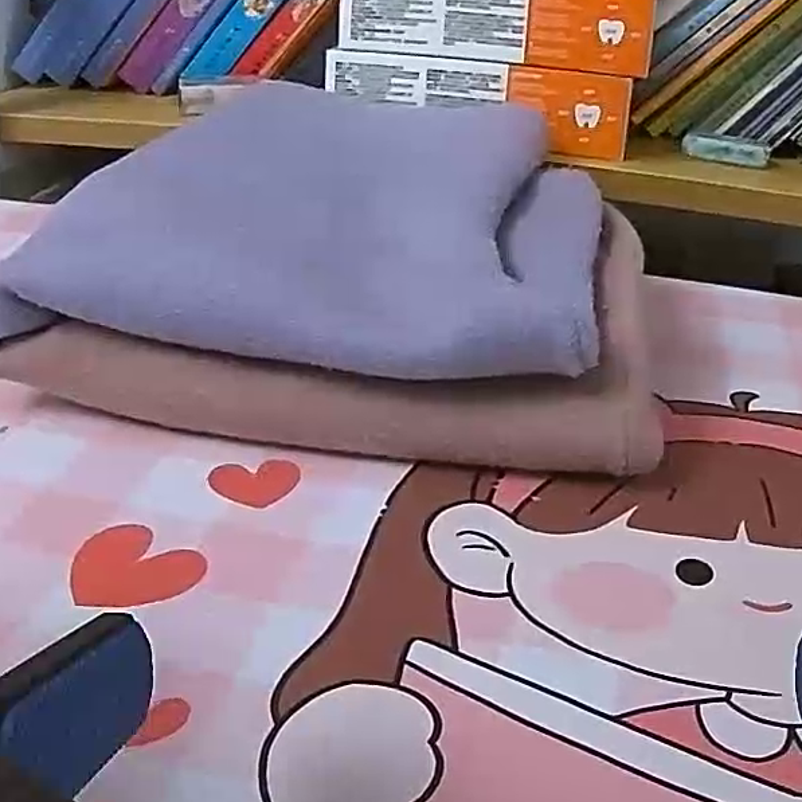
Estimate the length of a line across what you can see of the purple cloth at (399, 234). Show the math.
True span ≈ 16.9 cm
Edges: (47, 218), (596, 244)
Span in pixels = √((596 - 47)² + (244 - 218)²) = 550 px
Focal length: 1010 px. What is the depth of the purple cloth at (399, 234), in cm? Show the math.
Distance from the camera = focal length · true span / span in pixels = 1010 · 16.9 / 550 = 31.0 cm
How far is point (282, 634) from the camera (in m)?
0.214
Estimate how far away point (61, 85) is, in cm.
53.9
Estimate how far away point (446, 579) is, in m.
0.235
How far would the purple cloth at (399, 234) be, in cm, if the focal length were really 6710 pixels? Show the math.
Distance from the camera = focal length · true span / span in pixels = 6710 · 16.9 / 550 = 206.2 cm
